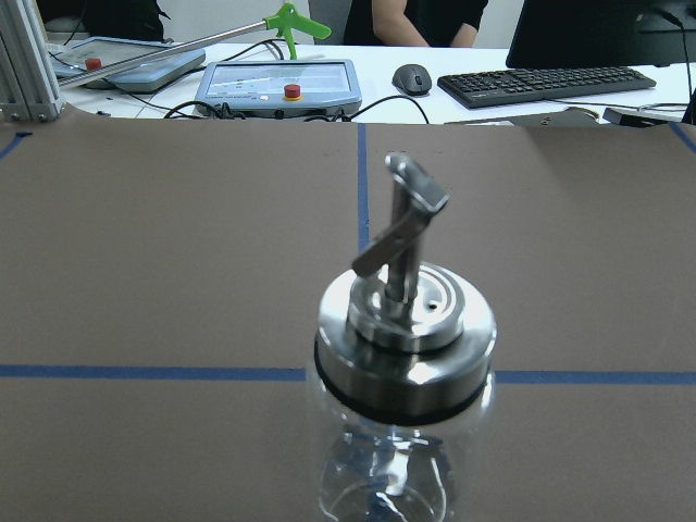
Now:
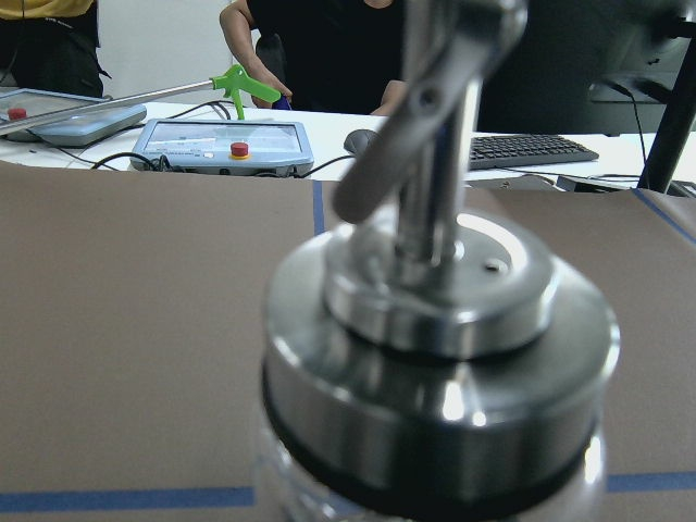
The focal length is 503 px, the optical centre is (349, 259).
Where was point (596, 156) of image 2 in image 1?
[653, 83]
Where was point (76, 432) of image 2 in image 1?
[177, 328]
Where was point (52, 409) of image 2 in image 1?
[158, 312]
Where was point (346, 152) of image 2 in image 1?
[394, 90]
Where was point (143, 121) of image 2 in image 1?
[203, 64]
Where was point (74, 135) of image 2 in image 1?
[143, 82]
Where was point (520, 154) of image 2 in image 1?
[570, 85]
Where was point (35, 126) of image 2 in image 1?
[109, 75]
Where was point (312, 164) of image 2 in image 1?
[360, 104]
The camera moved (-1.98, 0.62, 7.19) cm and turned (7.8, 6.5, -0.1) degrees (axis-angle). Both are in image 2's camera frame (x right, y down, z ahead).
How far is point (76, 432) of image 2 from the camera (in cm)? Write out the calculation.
In image 1: (177, 328)
Lens distortion: small
Corrected for the turn = (177, 328) rotated by (-7.8, -6.5, 0.1) degrees = (104, 404)
Shift in x = 104 - 76 = 28 px
Pixels from centre = 104 - 349 = -245 px
Depth = (focal length × move right - pixels from centre × move ahead) / shift = (503 × (-1.98) - (-245) × 7.19) / 28 = (-995.94 - (-1761.55)) / 28 = 765.61 / 28 = 27.3 cm
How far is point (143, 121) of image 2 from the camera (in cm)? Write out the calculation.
In image 1: (203, 64)
Lens distortion: small
Corrected for the turn = (203, 64) rotated by (-7.8, -6.5, 0.1) degrees = (147, 133)
Shift in y = 133 - 121 = 12 px
Pixels from centre = 133 - 259 = -126 px
Depth = (focal length × move down - pixels from centre × move ahead) / shift = (503 × 0.62 - (-126) × 7.19) / 12 = (311.86 - (-905.94)) / 12 = 1217.8 / 12 = 101.5 cm
